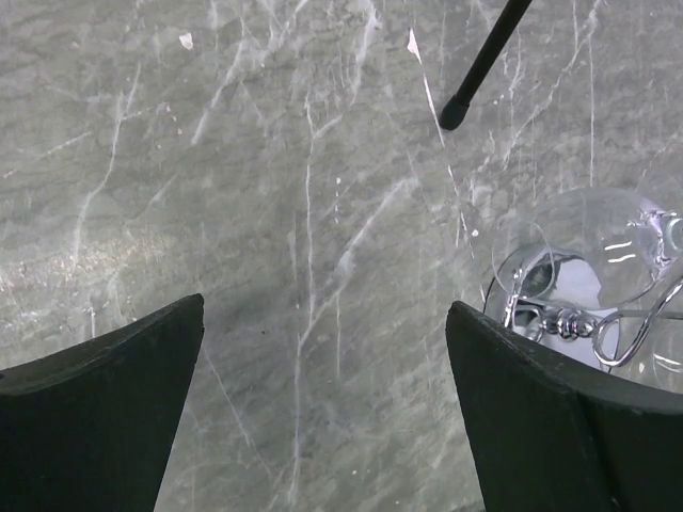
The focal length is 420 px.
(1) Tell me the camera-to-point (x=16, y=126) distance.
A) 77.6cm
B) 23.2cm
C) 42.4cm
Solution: B)
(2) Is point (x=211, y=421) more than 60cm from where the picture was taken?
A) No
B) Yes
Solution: A)
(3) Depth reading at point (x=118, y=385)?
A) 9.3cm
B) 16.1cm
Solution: A)
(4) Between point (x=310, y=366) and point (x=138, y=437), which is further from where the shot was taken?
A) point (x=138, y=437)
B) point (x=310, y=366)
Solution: B)
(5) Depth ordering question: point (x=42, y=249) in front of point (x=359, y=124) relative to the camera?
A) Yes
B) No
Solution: A)
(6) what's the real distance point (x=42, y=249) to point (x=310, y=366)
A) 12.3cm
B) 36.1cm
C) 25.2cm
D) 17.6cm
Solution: D)
